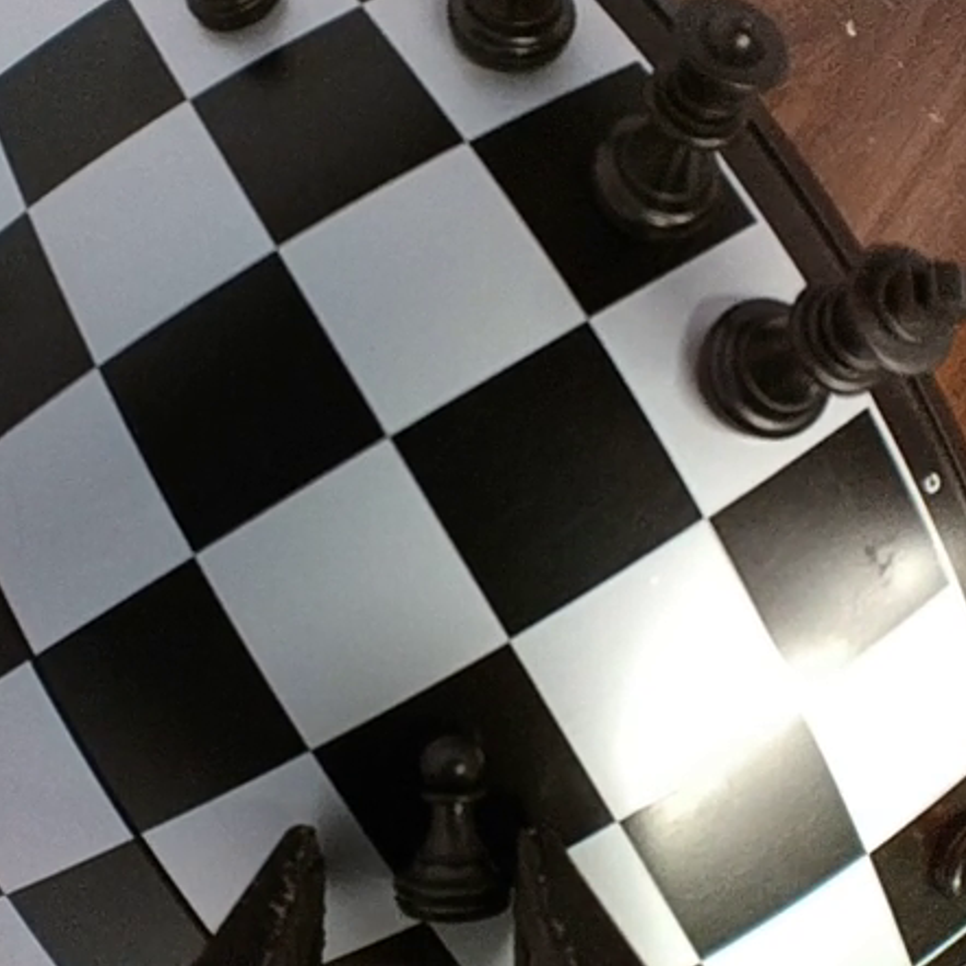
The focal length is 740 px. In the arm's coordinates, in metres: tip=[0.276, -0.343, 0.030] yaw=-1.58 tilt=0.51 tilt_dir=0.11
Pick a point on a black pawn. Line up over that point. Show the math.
Black pawn: pixel (453, 884)
Going straight down, the gripper lands at: (422, 862)
Gap right in the picture ≈ 0.004 m
Gap up in the picture ≈ 0.000 m
Picture right, in the arm's axes = (cos(yaw), sin(yaw)) = (cos(-1.58), sin(-1.58)) = (-0.009, -1.000)
Picture up, in the arm's axes = (-sin(yaw), cos(yaw)) = (1.000, -0.009)
Move = gap right × picture right + gap up × picture up = 0.004 × (-0.009, -1.000) + 0.000 × (1.000, -0.009) = (0.000, -0.004) m
Goal = tip + move = (0.276, -0.343) + (0.000, -0.004) = (0.276, -0.347) m
Distance to move = √(0.000² + (-0.004)²) = 0.004 m
Lined up to begin with (within 0.02 m)? 0.004 < 0.02, so yes
